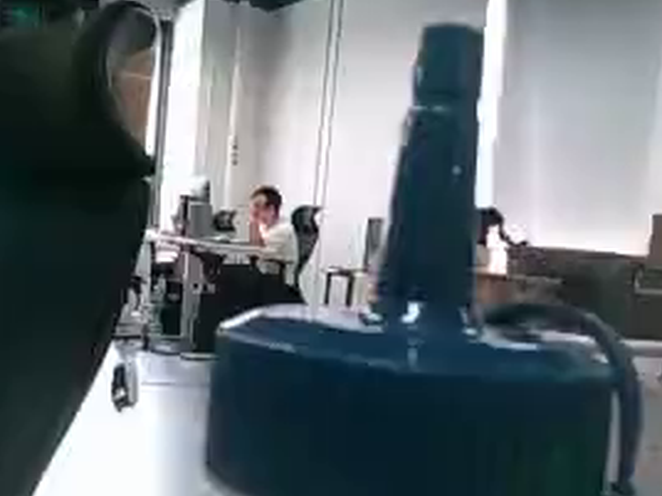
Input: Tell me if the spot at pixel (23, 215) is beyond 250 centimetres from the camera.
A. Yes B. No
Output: B
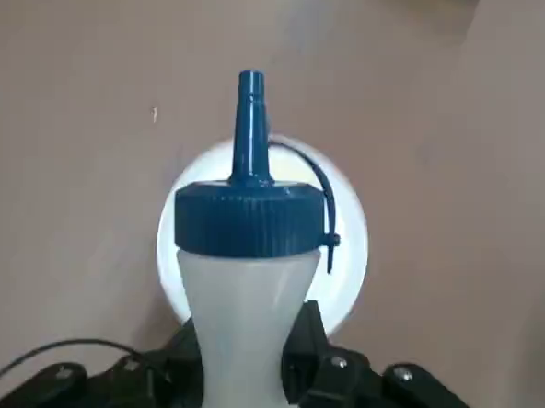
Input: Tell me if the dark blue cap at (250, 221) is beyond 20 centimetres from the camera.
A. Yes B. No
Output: B
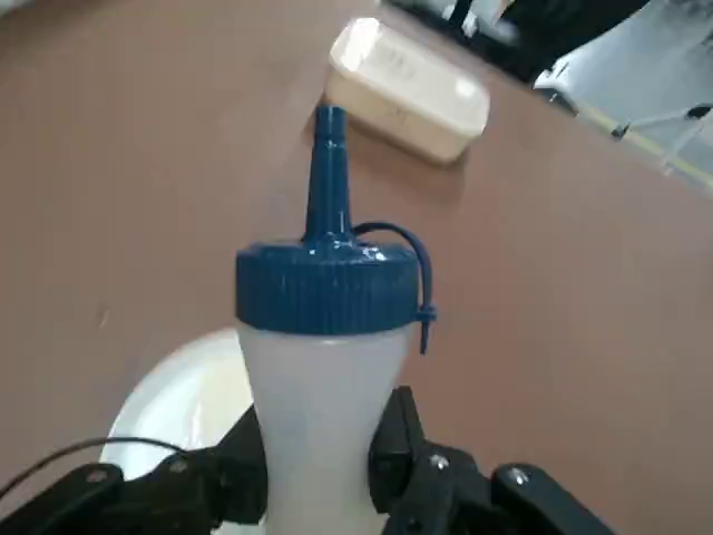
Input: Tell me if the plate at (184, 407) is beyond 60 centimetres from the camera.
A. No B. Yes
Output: A
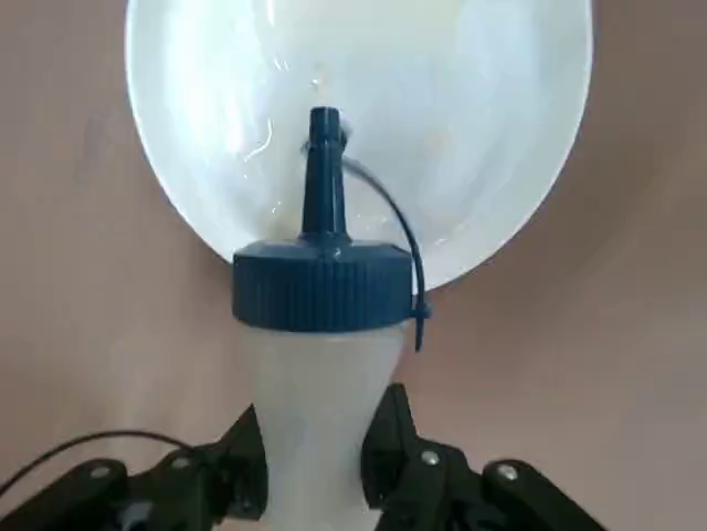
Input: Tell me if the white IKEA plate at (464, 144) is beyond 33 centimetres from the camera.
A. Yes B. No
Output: B
